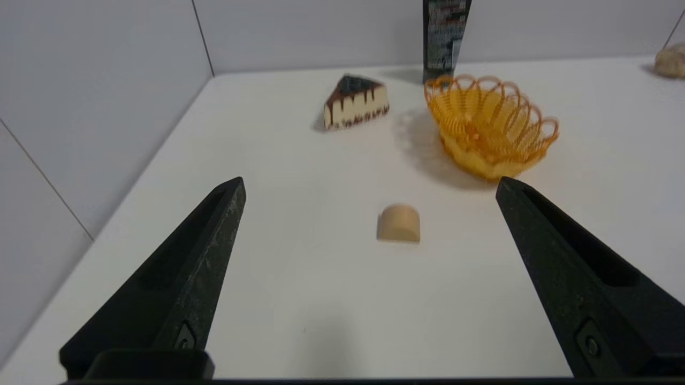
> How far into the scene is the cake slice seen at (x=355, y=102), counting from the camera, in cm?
Depth: 44.4 cm.
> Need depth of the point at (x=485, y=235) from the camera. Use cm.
The point at (x=485, y=235) sits about 31.1 cm away.
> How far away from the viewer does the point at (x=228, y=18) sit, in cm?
Roughly 58.1 cm.
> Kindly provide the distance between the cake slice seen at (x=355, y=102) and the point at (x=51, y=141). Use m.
Close to 0.315 m.
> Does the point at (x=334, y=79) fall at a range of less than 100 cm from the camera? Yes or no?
yes
